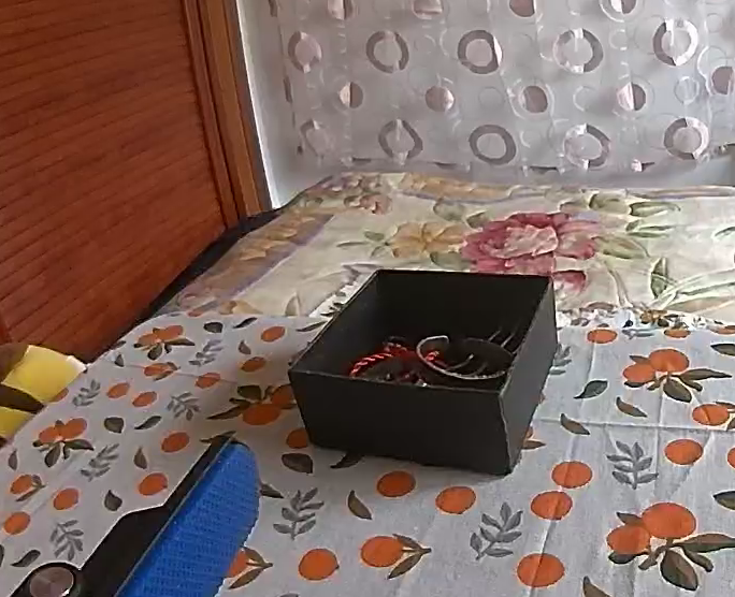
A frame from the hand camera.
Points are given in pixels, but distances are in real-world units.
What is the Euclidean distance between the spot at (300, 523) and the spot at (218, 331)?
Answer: 9.8 in
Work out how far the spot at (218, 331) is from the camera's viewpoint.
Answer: Around 22.0 in.
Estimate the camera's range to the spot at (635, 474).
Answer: 12.5 in from the camera.
